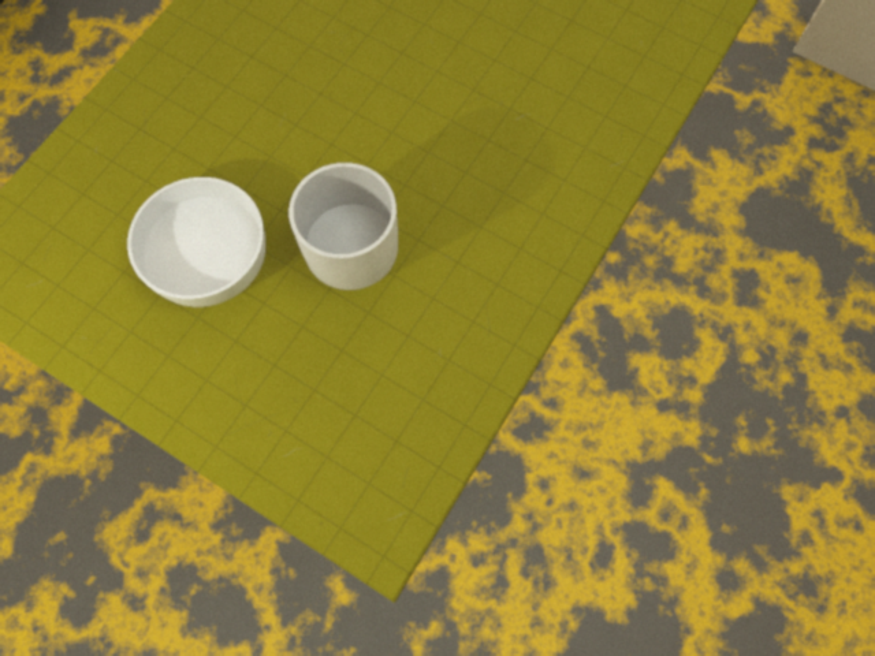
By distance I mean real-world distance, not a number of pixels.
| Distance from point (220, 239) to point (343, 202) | 12.0 cm |
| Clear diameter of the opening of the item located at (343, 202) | 8.4 cm |
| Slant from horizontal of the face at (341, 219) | 0° |
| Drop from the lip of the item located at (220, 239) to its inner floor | 2.6 cm |
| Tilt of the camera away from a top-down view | 20° |
